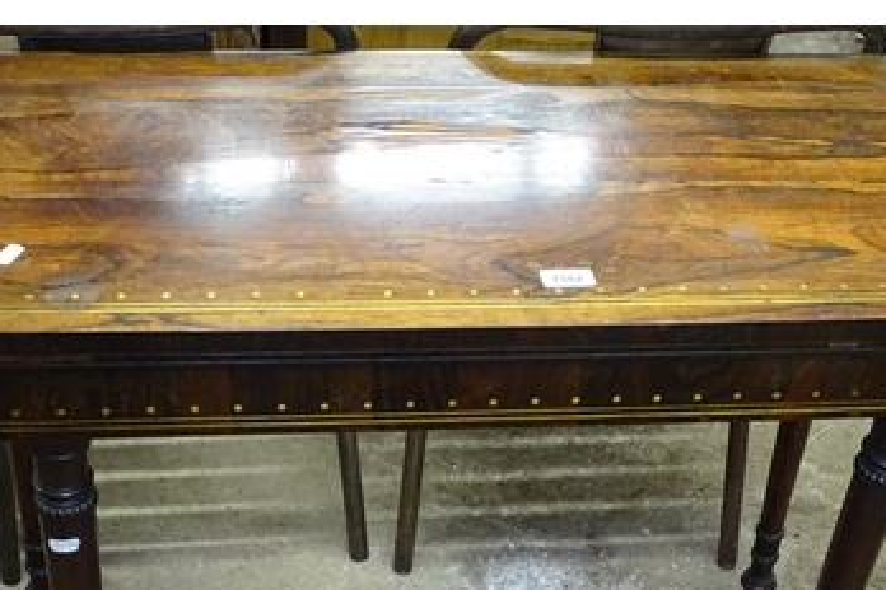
1. How far from the camera would you say the wooden chair leg @ (x=734, y=494) is?
[A] 1.1 metres [B] 2.4 metres [C] 0.5 metres
B
2. Measure the straight-line distance from the rosewood table top @ (x=454, y=275) to the point at (x=260, y=497).
[A] 0.5 metres [B] 4.1 metres [C] 1.0 metres [D] 2.0 metres
C
3. If I'm looking through this camera, how far away is the point at (x=492, y=532)?
[A] 5.1 metres [B] 10.2 metres [C] 2.6 metres
C
4. Between the table apron @ (x=459, y=392) and the point at (x=260, y=497), which is nearer the lens?
[A] the table apron @ (x=459, y=392) [B] the point at (x=260, y=497)
A
5. I need to know: is the rosewood table top @ (x=454, y=275) over 0.7 metres from the camera?
[A] Yes [B] No
A
